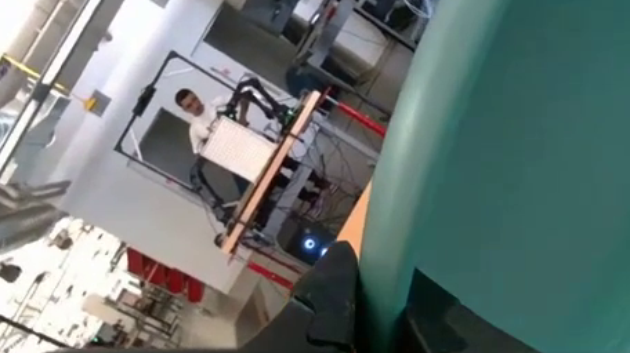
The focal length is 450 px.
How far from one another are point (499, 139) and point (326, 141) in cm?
327.0

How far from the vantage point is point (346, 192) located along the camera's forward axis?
11.382ft

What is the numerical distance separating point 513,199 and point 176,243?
5519 mm

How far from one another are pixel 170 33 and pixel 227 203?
260.1 cm

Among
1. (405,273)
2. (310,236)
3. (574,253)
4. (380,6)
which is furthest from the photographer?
(380,6)

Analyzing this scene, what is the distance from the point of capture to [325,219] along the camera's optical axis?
334.0cm

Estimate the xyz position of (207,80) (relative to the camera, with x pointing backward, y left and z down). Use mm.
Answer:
(-3546, 847, -755)

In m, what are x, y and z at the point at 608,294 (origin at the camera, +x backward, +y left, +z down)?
(-0.171, -0.113, 0.046)

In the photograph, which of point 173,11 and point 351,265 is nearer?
point 351,265

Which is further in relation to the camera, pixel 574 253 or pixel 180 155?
pixel 180 155

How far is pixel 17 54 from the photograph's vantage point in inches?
144.41

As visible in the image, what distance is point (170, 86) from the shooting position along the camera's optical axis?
352.2 cm

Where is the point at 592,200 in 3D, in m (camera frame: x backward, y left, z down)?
(-0.155, -0.096, 0.008)

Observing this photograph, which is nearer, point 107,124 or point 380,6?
point 380,6

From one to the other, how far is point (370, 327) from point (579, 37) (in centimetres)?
10.1

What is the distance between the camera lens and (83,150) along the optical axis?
505.5cm

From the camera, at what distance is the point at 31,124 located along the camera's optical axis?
129.33 inches

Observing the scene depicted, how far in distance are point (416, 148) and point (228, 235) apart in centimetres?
305.2

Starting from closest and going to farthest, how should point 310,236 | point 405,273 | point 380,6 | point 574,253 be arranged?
point 405,273 < point 574,253 < point 310,236 < point 380,6

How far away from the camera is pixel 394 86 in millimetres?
3813

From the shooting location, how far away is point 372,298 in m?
0.080

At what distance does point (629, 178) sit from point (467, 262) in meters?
0.076

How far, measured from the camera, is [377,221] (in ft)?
0.259
